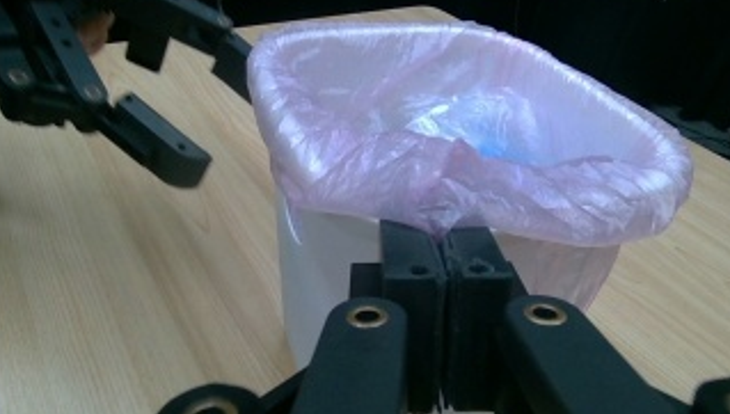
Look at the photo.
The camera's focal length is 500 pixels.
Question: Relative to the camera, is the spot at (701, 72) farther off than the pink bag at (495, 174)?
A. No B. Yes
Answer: B. Yes

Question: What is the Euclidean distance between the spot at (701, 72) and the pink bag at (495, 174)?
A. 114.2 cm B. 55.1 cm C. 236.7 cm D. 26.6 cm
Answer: C. 236.7 cm

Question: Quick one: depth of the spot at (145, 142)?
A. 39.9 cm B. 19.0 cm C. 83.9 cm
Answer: B. 19.0 cm

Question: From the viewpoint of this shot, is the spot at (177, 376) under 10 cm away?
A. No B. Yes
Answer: A. No

